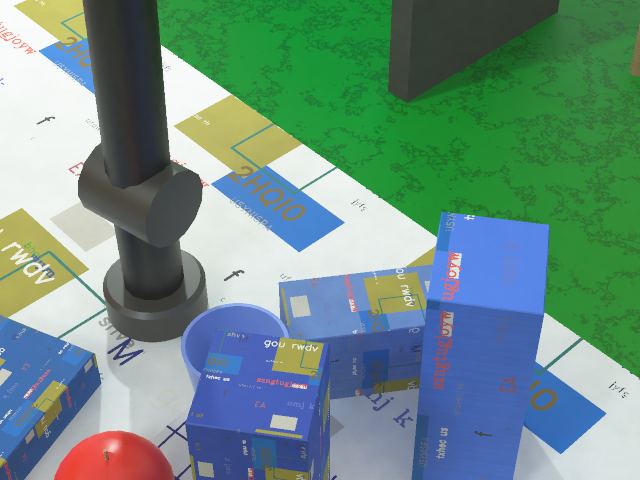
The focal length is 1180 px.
Relative to the camera, the box at pixel (363, 326) sits at a depth of 34.0 in.
Comparing the surface at (400, 242) with the surface at (595, 457), the nearer to the camera is the surface at (595, 457).
Looking through the camera, the surface at (559, 421) is about 35.1 in away.
Between the surface at (141, 33) and the box at pixel (363, 326), the distance is 10.4 in.
For the surface at (38, 142) versus the surface at (553, 279), closer to the camera is the surface at (38, 142).
From the lens, the surface at (103, 393) is about 36.0 in away.
The picture puts the surface at (141, 33) at a depth of 30.4 in.
